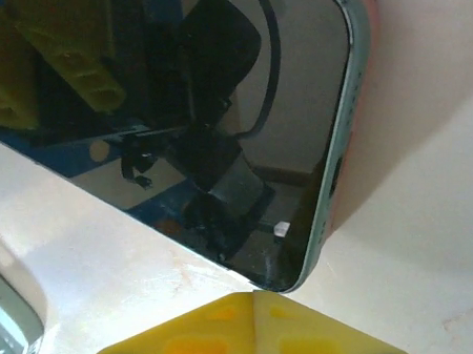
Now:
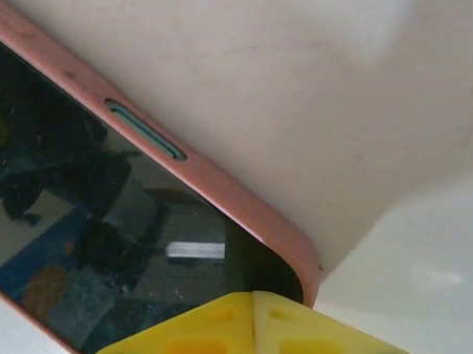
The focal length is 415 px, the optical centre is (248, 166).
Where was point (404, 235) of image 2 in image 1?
[417, 167]
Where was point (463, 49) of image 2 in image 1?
out of view
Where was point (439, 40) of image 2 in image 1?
out of view
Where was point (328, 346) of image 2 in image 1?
on the gripper
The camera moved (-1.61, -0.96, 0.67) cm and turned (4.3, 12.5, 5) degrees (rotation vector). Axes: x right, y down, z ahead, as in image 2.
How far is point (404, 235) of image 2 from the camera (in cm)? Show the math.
Match in image 1: (417, 167)
Lens distortion: small
Without the rotation = (417, 167) rotated by (-4.3, -12.5, -5) degrees = (320, 187)
Disparity in x = 320 − 404 = -84 px
Pixels from centre = 320 − 248 = 72 px
Depth = (focal length × move right − pixels from centre × move ahead) / disparity = (415 × (-1.61) − 72 × 0.67) / (-84) = (-668.15 − 48.24) / (-84) = -716.39 / (-84) = 8.5 cm
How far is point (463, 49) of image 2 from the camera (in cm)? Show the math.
Match in image 1: out of view, so can't triangulate
Estimated depth ≈ 7.1 cm
